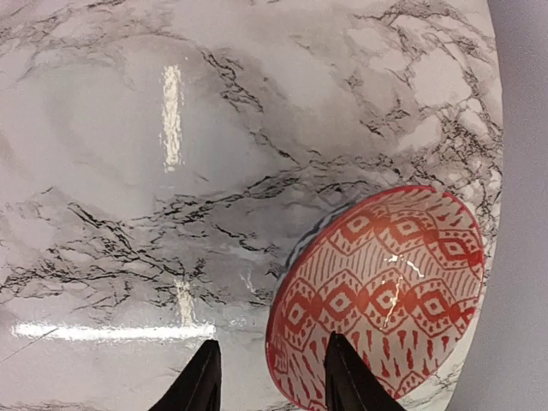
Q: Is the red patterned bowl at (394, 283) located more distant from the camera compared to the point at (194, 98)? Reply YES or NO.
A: YES
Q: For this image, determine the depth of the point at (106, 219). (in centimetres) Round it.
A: 14
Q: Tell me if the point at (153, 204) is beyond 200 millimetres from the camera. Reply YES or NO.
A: NO
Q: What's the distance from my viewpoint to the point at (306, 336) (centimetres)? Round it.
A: 15
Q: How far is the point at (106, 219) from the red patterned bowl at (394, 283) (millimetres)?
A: 164
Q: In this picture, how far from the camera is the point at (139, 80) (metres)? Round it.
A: 0.13
